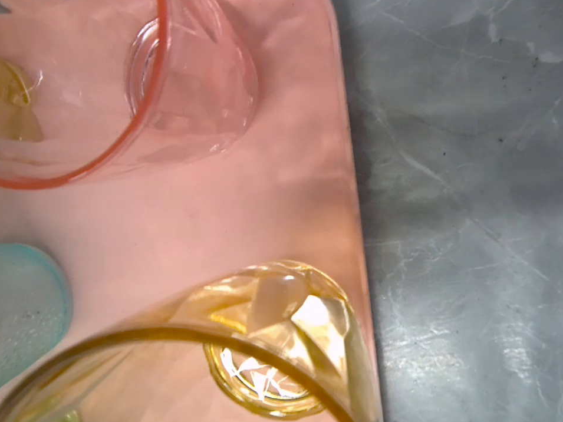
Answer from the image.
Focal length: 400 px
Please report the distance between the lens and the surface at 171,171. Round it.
22 centimeters
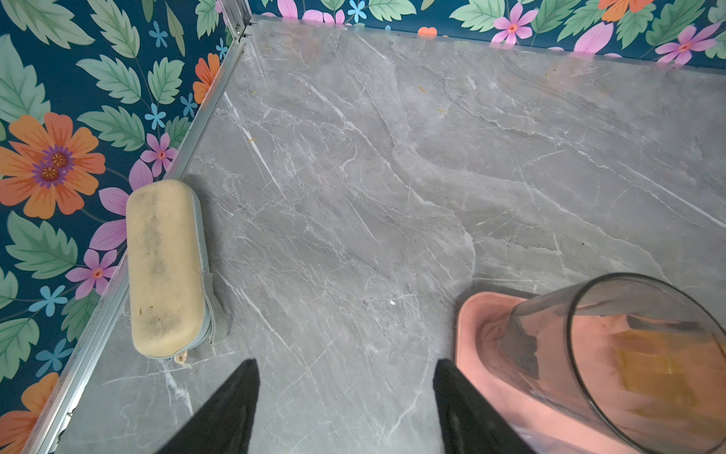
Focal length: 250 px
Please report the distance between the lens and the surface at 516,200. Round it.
32 centimeters
